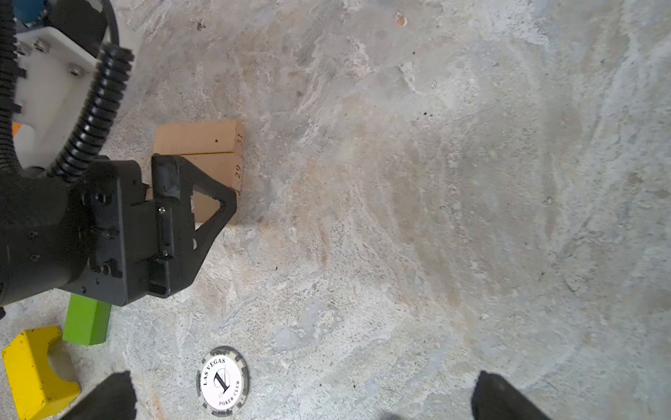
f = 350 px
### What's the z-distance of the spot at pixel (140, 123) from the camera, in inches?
About 11.6 inches.

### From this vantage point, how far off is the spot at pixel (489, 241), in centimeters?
About 21.7 centimeters.

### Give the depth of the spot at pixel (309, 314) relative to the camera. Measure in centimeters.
About 23.3 centimeters.

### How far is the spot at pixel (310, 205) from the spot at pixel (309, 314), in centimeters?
About 6.8 centimeters.

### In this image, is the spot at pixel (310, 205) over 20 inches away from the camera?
No.

